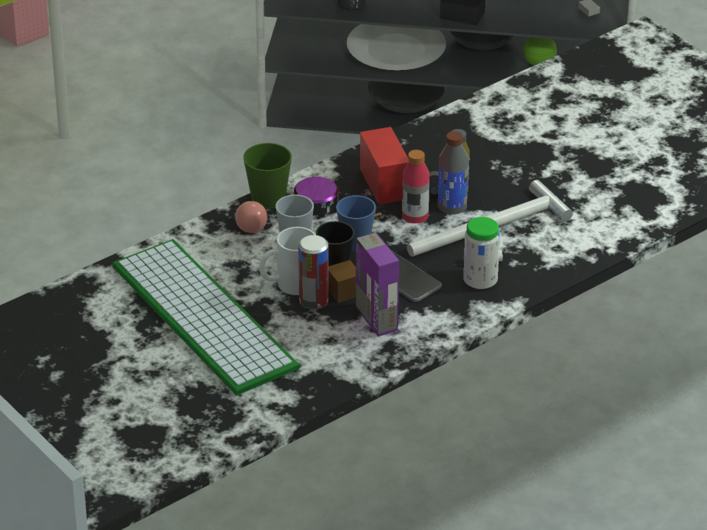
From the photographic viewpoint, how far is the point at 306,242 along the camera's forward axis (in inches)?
176.32

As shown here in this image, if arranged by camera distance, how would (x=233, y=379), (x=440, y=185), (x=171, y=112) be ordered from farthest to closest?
(x=171, y=112) → (x=440, y=185) → (x=233, y=379)

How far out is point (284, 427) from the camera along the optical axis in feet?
14.076

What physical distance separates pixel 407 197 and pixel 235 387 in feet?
1.915

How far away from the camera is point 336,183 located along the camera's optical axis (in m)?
4.847

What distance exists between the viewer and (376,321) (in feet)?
14.652

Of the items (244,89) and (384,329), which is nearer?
(384,329)

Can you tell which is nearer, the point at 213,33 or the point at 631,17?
the point at 631,17

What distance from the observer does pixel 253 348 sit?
14.546ft

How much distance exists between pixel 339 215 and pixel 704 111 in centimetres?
86.2

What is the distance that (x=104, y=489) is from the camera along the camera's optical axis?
4166 mm

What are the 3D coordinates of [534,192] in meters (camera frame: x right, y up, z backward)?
(0.344, 0.138, -4.802)

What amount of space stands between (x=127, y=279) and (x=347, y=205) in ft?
1.415

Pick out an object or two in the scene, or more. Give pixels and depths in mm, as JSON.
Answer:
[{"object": "box", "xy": [377, 284], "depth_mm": 4414}, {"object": "keyboard", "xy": [205, 316], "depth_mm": 4501}]

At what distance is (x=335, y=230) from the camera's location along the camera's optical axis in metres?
4.619

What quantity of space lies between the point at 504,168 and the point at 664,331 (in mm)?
829

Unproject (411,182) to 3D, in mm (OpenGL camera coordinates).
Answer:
(107, 153, -4691)

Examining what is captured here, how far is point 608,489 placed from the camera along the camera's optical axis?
16.852 feet
